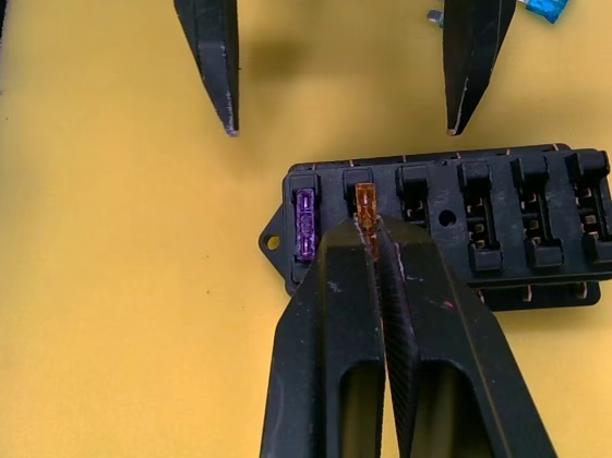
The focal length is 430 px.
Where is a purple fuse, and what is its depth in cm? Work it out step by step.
Pixel: (307, 228)
Opposite edges: (306, 189), (306, 262)
Apparent span = 262 - 189 = 73 px
Physical span: about 2.1 cm
Depth = focal length * physical span / apparent span = 430 * 2.1 / 73 = 12.4 cm
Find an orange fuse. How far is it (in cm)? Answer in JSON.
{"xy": [366, 201], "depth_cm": 11.2}
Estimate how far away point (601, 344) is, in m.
0.130
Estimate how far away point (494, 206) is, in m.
0.118
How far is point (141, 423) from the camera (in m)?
0.133
